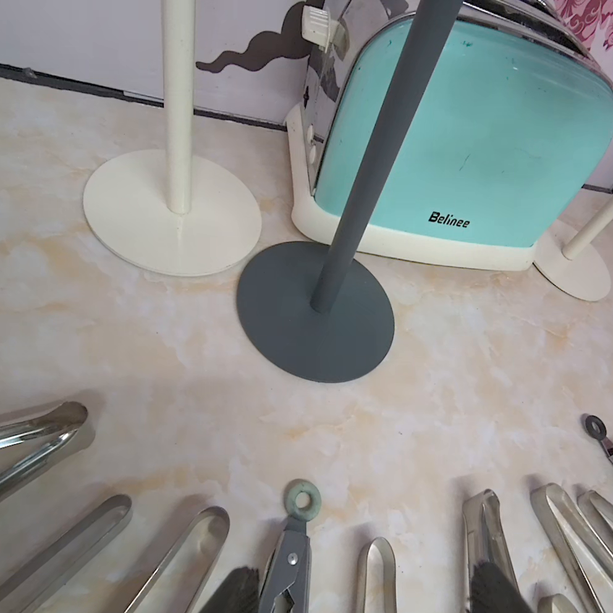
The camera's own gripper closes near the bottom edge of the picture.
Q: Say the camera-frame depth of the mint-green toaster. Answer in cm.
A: roughly 32.0 centimetres
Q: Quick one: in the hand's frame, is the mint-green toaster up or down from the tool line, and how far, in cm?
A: 9.5 centimetres up
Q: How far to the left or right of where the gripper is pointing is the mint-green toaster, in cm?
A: 12.0 centimetres right
